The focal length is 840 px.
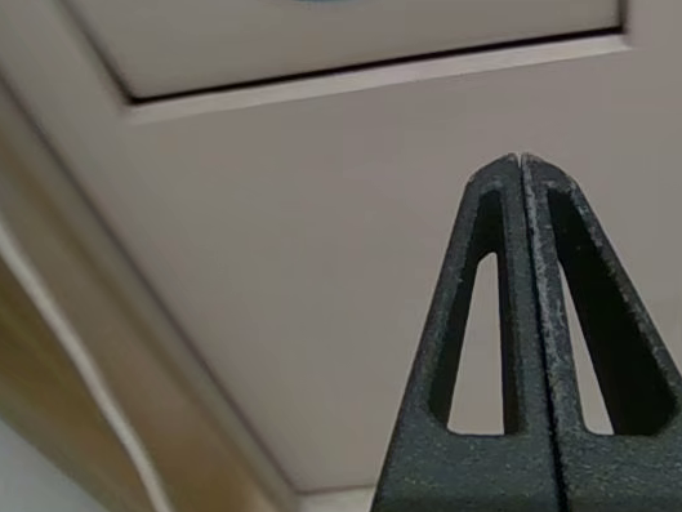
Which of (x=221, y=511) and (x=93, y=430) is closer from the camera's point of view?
(x=93, y=430)

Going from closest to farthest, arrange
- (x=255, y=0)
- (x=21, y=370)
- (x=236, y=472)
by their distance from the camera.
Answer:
(x=255, y=0)
(x=21, y=370)
(x=236, y=472)

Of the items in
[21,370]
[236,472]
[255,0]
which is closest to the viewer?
[255,0]

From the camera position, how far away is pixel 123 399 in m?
0.666

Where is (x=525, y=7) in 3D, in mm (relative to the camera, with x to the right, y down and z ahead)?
(101, -136, 445)

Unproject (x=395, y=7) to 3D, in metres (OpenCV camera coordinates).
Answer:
(0.030, -0.135, 0.450)

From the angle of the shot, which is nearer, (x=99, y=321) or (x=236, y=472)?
(x=99, y=321)

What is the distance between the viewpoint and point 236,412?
769 millimetres

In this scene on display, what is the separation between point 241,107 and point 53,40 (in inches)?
4.08

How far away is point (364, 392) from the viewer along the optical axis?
757 millimetres

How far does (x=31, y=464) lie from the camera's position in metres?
0.634

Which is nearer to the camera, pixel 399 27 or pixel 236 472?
pixel 399 27

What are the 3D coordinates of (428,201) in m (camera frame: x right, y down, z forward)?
(0.060, -0.036, 0.556)

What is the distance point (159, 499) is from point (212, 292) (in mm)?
166

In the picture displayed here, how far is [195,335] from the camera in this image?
0.684 metres

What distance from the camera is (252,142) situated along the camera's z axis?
515 mm

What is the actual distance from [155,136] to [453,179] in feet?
0.604

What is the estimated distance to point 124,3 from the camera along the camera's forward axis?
0.452 metres

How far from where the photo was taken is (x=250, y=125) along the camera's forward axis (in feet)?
1.652

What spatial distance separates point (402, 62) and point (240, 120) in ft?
0.331

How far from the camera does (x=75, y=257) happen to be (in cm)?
55.1

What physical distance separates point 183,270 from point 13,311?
0.366 ft

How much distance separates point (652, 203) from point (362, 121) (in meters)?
0.211
